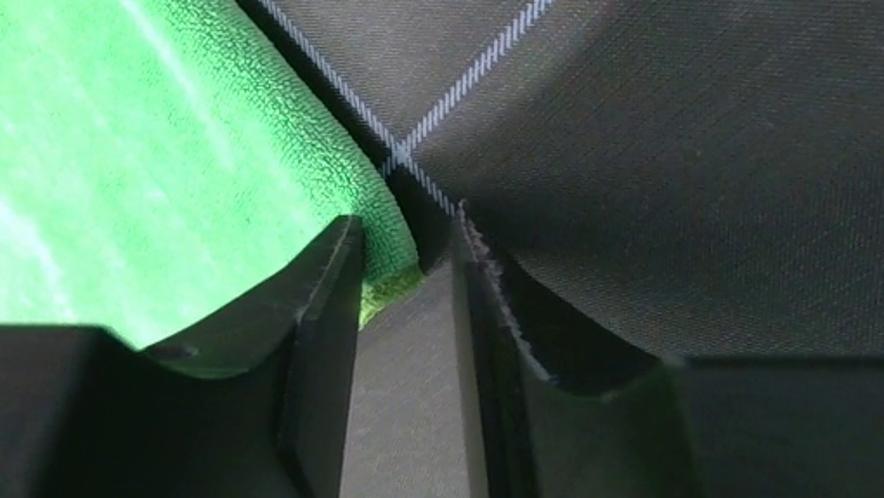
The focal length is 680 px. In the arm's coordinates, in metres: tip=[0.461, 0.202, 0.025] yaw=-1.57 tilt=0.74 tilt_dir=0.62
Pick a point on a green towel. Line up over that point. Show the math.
Green towel: pixel (51, 82)
Where the gripper would land: (407, 229)
Gap right in the picture ≈ -0.119 m
Gap up in the picture ≈ 0.022 m
Picture right, in the arm's axes = (cos(yaw), sin(yaw)) = (cos(-1.57), sin(-1.57)) = (0.001, -1.000)
Picture up, in the arm's axes = (-sin(yaw), cos(yaw)) = (1.000, 0.001)
Move = gap right × picture right + gap up × picture up = -0.119 × (0.001, -1.000) + 0.022 × (1.000, 0.001) = (0.022, 0.119) m
New position = tip + move = (0.461, 0.202) + (0.022, 0.119) = (0.483, 0.321) m
Length of the move = √(0.022² + 0.119²) = 0.121 m
Lined up already (within 0.02 m)? 0.121 ≥ 0.02, so no
